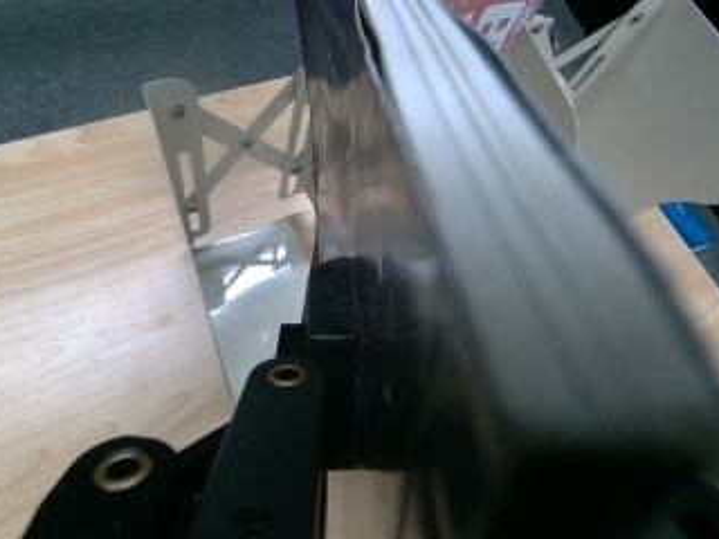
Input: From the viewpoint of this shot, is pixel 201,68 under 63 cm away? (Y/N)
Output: N.
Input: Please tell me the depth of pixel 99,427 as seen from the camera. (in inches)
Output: 11.8 in.
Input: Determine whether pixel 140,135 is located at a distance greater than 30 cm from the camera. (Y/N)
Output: Y.
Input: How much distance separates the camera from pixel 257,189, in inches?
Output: 15.4 in.
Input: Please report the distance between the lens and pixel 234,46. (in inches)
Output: 51.0 in.
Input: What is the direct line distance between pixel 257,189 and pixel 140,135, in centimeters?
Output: 10.7 cm.
